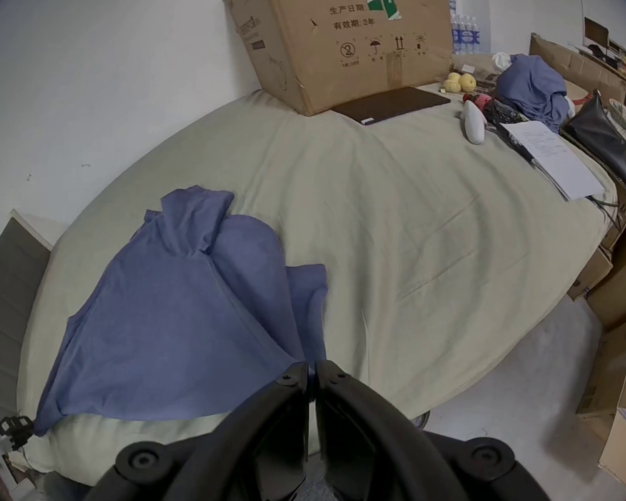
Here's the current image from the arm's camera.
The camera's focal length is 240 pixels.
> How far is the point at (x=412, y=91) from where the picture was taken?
53.8cm.
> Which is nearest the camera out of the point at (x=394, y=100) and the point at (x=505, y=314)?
The point at (x=505, y=314).
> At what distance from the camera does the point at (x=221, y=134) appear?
63.1cm.
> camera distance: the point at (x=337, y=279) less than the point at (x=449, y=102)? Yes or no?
Yes.
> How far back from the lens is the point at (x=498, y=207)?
26.1cm.
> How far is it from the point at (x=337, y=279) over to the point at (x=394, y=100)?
52.4cm.
